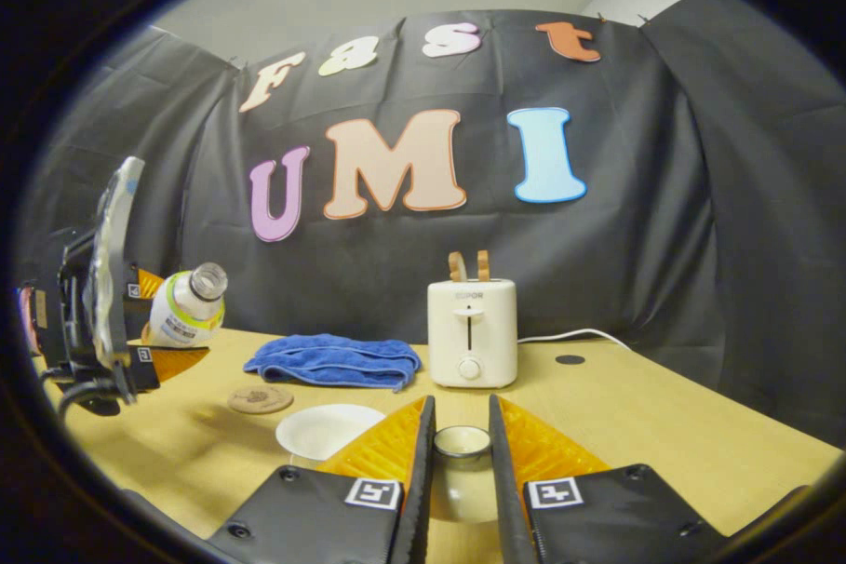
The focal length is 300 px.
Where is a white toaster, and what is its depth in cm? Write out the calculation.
Location: (471, 305)
Edges: (428, 333), (517, 333)
Size in the image = 517 - 428 = 89 px
Real size ≈ 13.6 cm
Depth = focal length * real size / size in the image = 300 * 13.6 / 89 = 45.8 cm
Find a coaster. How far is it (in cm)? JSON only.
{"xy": [261, 398], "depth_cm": 32.9}
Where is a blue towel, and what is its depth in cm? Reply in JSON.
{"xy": [318, 358], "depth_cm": 47.3}
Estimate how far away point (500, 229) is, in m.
0.793
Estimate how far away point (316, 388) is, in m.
0.411
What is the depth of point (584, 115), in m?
0.744
